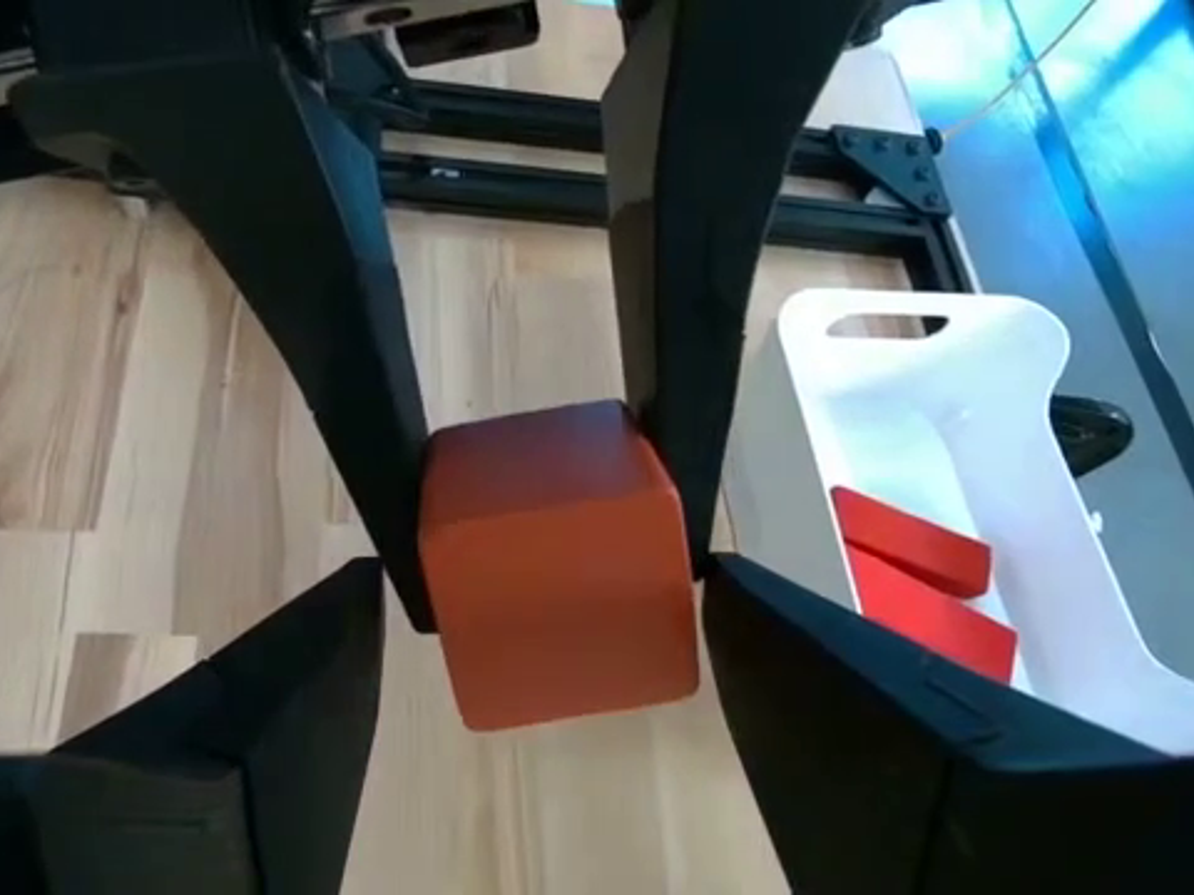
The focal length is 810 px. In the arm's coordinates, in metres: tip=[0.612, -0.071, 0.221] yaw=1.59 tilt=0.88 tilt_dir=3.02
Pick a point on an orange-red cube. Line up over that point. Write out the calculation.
Orange-red cube: at (555, 565)
Where the gripper would land: (557, 585)
Offset right in the picture ≈ -0.002 m
Offset up in the picture ≈ 0.000 m
Picture right, in the arm's axes = (cos(yaw), sin(yaw)) = (cos(1.59), sin(1.59)) = (-0.019, 1.000)
Picture up, in the arm's axes = (-sin(yaw), cos(yaw)) = (-1.000, -0.019)
Move = offset right × picture right + offset up × picture up = -0.002 × (-0.019, 1.000) + 0.000 × (-1.000, -0.019) = (0.000, -0.002) m
New position = tip + move = (0.612, -0.071) + (0.000, -0.002) = (0.612, -0.073) m
Distance to move = √(0.000² + (-0.002)²) = 0.002 m
Lined up before moving (within 0.02 m)? 0.002 < 0.02, so yes
